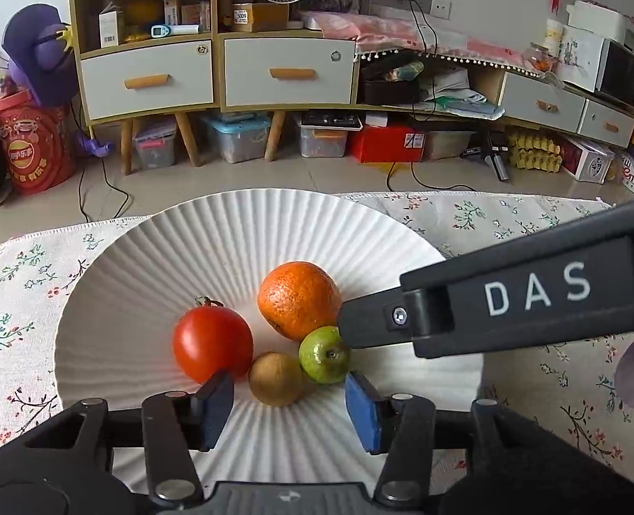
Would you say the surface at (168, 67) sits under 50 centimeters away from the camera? No
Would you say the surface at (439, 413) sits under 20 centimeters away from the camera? Yes
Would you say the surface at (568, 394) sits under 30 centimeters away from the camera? Yes
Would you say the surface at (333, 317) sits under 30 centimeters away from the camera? Yes
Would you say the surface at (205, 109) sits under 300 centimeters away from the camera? Yes
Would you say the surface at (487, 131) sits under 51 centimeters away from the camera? No
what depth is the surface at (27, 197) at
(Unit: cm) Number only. 94.0
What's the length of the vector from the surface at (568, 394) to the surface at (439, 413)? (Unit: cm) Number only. 16.1
